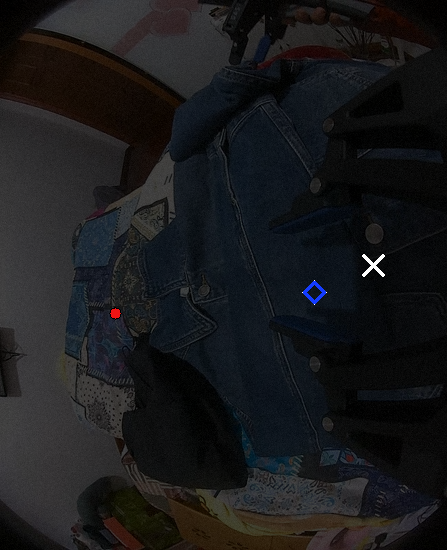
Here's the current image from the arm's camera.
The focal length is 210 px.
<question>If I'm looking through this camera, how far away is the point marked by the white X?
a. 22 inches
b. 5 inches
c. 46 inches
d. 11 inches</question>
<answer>b</answer>
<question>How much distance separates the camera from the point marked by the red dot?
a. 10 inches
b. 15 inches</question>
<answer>b</answer>
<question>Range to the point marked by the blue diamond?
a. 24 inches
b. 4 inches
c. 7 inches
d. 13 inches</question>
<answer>c</answer>
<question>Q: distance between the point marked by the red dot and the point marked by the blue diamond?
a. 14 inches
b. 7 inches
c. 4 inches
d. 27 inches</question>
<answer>a</answer>
